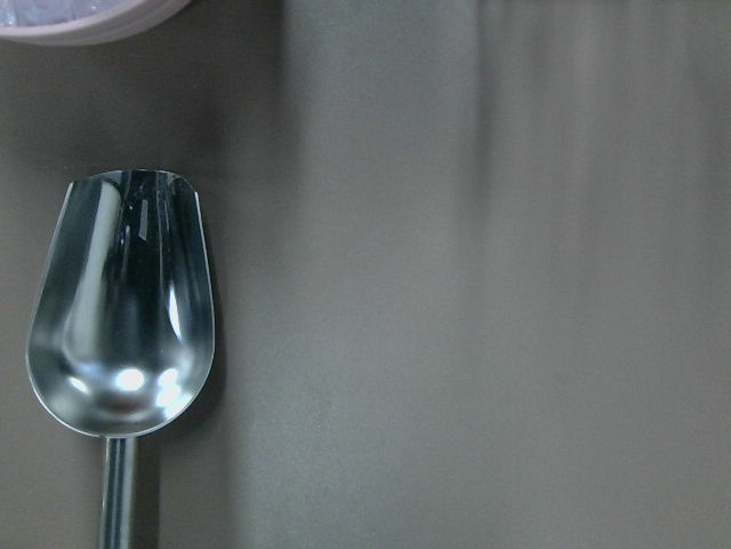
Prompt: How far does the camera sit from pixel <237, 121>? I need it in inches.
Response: In this image, the depth of pixel <237, 121> is roughly 12.3 inches.

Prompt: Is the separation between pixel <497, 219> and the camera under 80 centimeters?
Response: yes

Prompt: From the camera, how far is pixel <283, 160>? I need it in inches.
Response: In camera coordinates, pixel <283, 160> has a depth of 12.4 inches.

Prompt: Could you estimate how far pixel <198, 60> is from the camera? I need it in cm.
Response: Relative to the camera, pixel <198, 60> sits at a depth of 30.8 centimeters.

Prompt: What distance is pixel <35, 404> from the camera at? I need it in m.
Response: Pixel <35, 404> appears at a camera distance of 0.317 meters.

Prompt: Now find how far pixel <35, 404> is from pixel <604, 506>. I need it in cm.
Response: Going straight from pixel <604, 506> to pixel <35, 404> covers 36.8 centimeters.

